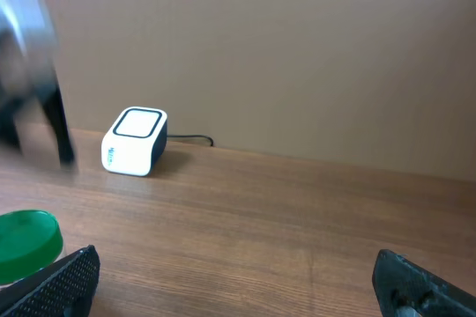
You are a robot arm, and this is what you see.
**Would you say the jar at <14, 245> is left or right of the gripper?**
Left

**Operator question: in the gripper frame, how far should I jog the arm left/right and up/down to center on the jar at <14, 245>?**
176 mm left; 85 mm down

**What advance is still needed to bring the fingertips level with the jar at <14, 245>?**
102 mm

